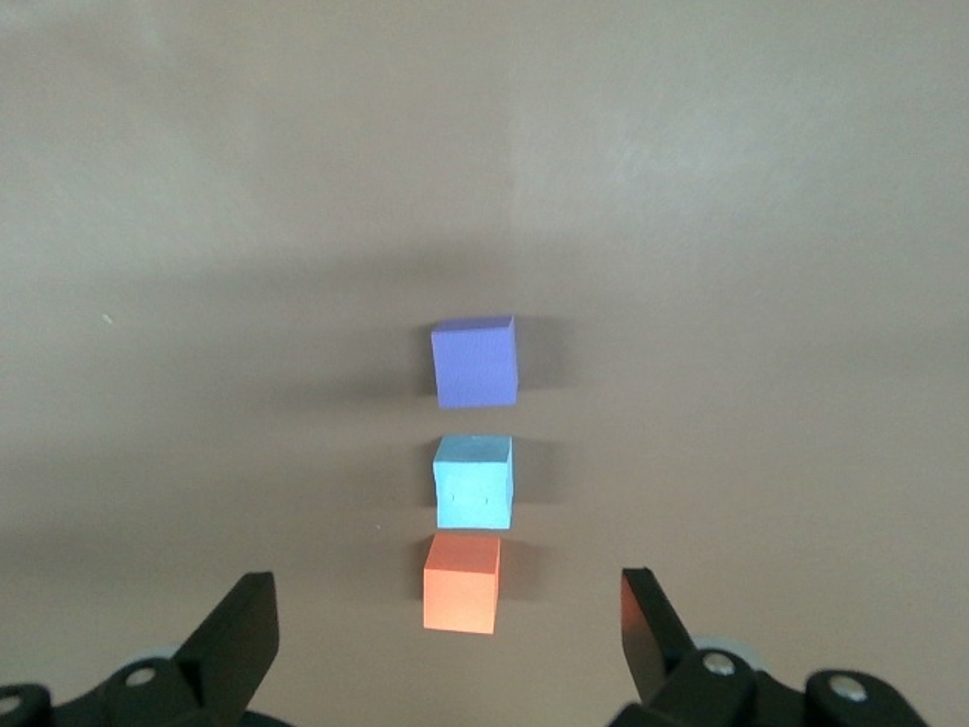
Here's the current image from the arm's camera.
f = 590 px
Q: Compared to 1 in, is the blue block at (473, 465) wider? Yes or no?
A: Yes.
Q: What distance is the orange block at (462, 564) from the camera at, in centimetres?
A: Approximately 51.1 cm.
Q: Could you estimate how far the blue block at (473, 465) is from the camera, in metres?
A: That's 0.474 m.
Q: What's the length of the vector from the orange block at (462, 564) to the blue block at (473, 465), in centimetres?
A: It's about 10.0 cm.
